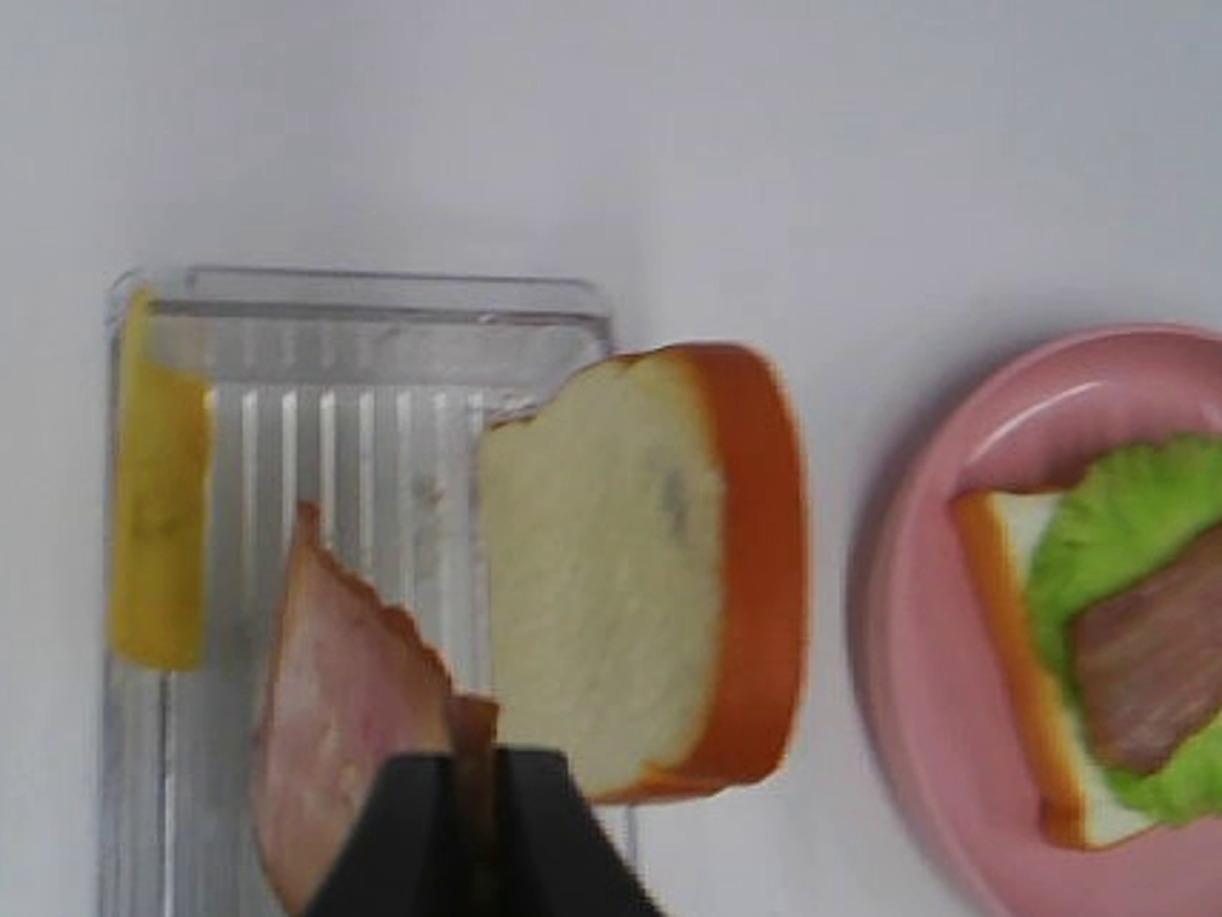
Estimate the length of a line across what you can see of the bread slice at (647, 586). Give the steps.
True size ≈ 9.6 cm
Edges: (630, 358), (664, 794)
Size in the image = sqrt((664 - 630)^2 + (794 - 358)^2) = 437 px
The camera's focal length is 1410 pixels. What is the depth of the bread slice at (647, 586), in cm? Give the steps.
Depth = focal length * true size / size in the image = 1410 * 9.6 / 437 = 31.0 cm
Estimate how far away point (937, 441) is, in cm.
42.1
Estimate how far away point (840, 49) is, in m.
0.470
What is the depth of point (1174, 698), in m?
0.419
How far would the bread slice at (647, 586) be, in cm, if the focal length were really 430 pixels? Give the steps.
Depth = focal length * true size / size in the image = 430 * 9.6 / 437 = 9.4 cm
